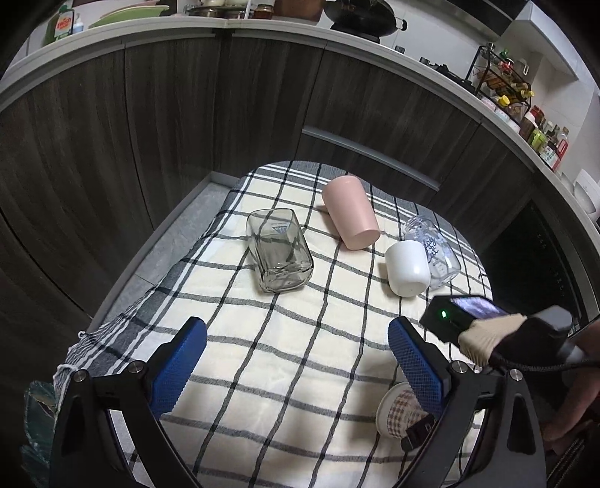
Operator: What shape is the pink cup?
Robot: The pink cup is roughly cylindrical.
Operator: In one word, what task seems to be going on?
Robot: Tidying
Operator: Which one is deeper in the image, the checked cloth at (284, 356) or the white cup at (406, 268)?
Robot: the white cup
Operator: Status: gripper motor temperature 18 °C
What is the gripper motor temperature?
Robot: The gripper motor temperature is 18 °C.
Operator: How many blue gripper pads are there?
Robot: There are two blue gripper pads.
